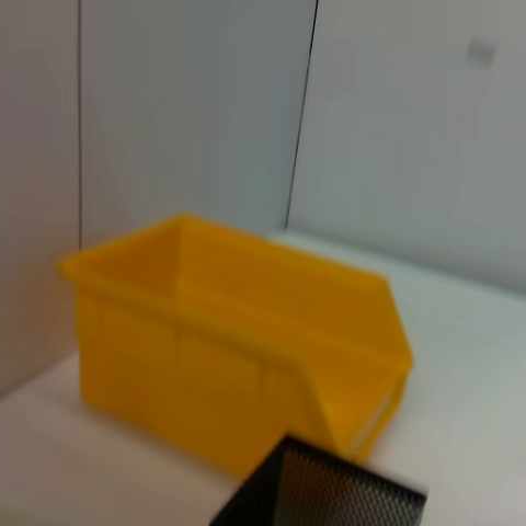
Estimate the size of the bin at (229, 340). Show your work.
True span ≈ 23.8 cm
Opposite edges: (76, 300), (397, 404)
Span in the image = √((397 − 76)² + (404 − 300)²) = 337 px
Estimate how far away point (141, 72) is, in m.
0.532
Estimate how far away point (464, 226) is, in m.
0.810
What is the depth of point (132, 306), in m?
0.424
